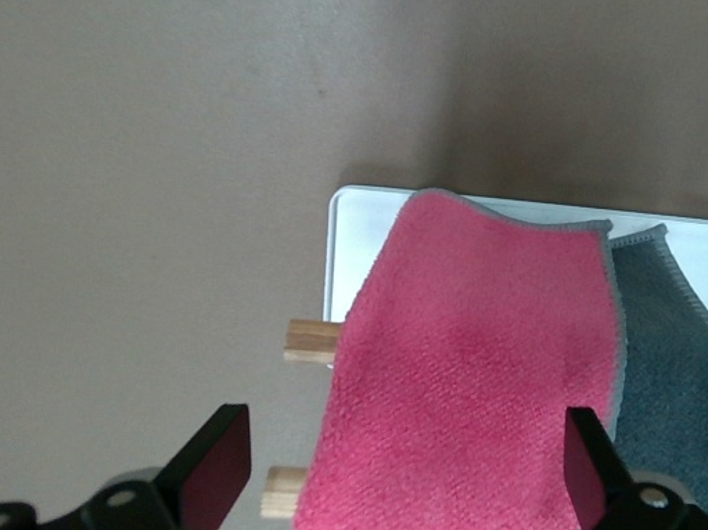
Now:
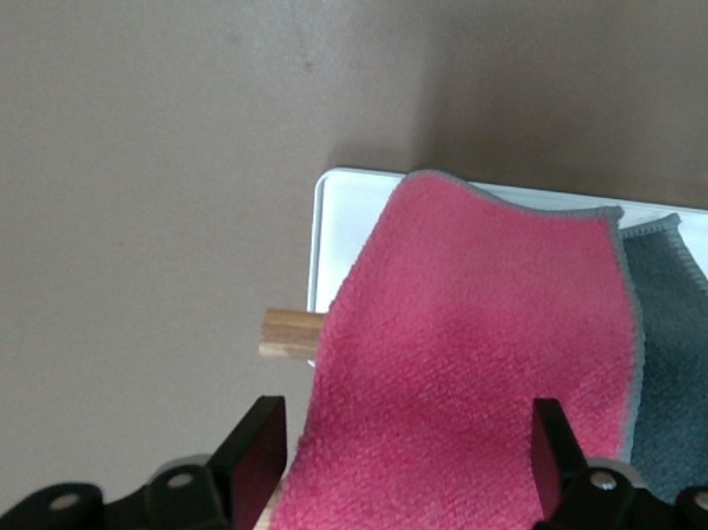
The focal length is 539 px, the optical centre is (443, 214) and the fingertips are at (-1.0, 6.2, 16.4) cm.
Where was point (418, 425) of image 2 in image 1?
[424, 421]
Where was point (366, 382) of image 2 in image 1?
[378, 384]
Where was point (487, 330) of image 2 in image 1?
[484, 336]
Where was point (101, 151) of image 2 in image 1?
[133, 173]
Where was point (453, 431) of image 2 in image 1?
[455, 426]
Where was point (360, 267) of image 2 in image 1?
[372, 281]
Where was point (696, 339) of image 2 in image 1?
[674, 343]
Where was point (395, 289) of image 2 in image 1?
[403, 301]
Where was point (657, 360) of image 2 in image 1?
[638, 362]
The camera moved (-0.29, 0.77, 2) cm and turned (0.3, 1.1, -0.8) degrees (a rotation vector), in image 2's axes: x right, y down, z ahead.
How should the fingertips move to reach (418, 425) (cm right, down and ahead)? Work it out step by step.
Same point in image 1: (424, 421)
Lens distortion: small
With the camera's turn undone = (424, 421) rotated by (-0.3, -1.1, 0.8) degrees = (411, 424)
Parallax in x = 411 − 418 = -7 px, too small to triangulate
Estimated depth ≈ 15.1 cm
Right of the camera = (x − centre x) × depth / focal length = (418 − 443) × 15.1 / 539 = -0.7 cm
Down from the camera = (y − centre y) × depth / focal length = (425 − 214) × 15.1 / 539 = 5.9 cm
From the fingertips = (right, down, depth) − fingertips = (-0.7, 5.9, 15.1) − (-1.0, 6.2, 16.4) = (0.3, -0.3, -1.3) cm
Would the fingertips close on that exact spot? yes
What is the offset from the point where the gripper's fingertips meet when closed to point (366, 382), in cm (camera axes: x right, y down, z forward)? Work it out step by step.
Same point in image 1: (378, 384)
Lens distortion: small
With the camera's turn undone = (378, 384) rotated by (-0.3, -1.1, 0.8) degrees = (365, 387)
Parallax in y = 387 − 382 = 5 px, too small to triangulate
Estimated depth ≈ 15.3 cm
Right of the camera = (x − centre x) × depth / focal length = (366 − 443) × 15.3 / 539 = -2.2 cm
Down from the camera = (y − centre y) × depth / focal length = (382 − 214) × 15.3 / 539 = 4.8 cm
From the fingertips = (right, down, depth) − fingertips = (-2.2, 4.8, 15.3) − (-1.0, 6.2, 16.4) = (-1.2, -1.4, -1.1) cm
Would the fingertips close on that exact spot? maybe
